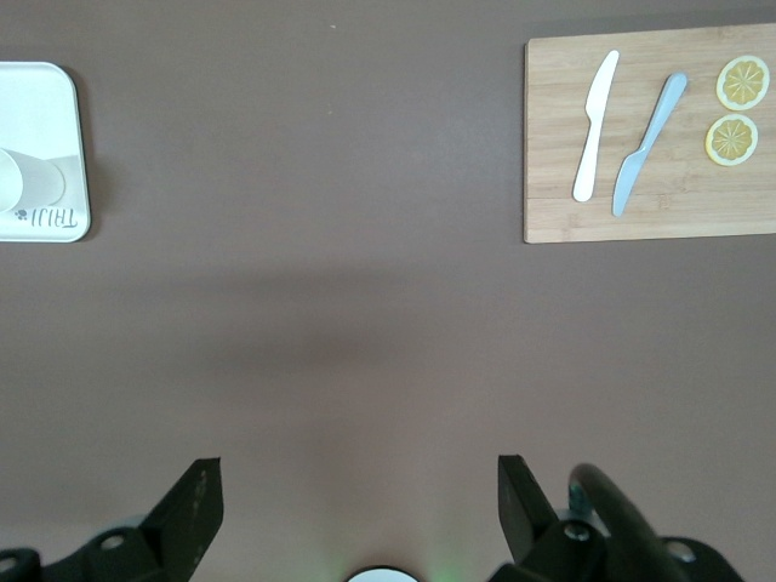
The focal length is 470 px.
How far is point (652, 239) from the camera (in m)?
0.592
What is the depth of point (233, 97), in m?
0.581
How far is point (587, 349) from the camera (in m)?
0.624
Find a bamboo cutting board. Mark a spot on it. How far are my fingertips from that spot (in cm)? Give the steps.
Where the fingertips would meet: at (359, 463), depth ≈ 16.4 cm
Bamboo cutting board: at (685, 194), depth ≈ 57.0 cm
Ahead = object depth − fingertip depth = 57.0 − 16.4 = 40.6 cm
Right of the fingertips ≈ 37.3 cm
Down from the fingertips ≈ -18.0 cm
Straight-line distance = √(ahead² + right² + down²) = √(40.6² + 37.3² + (-18.0)²) = 58.0 cm
